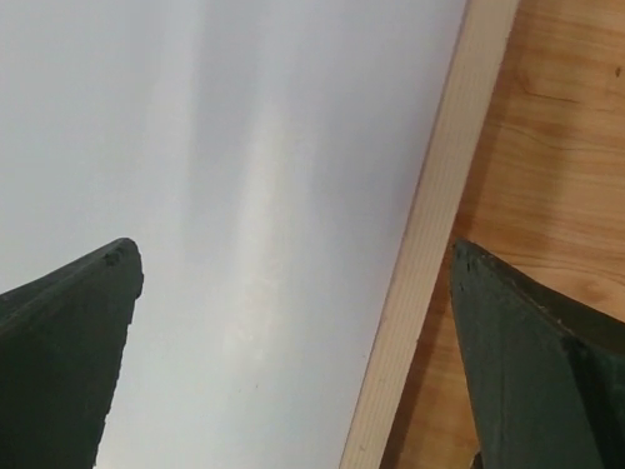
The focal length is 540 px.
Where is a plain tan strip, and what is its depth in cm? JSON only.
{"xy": [489, 20], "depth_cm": 19.7}
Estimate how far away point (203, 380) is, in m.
0.253
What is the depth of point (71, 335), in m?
0.108
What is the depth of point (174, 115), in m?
0.237
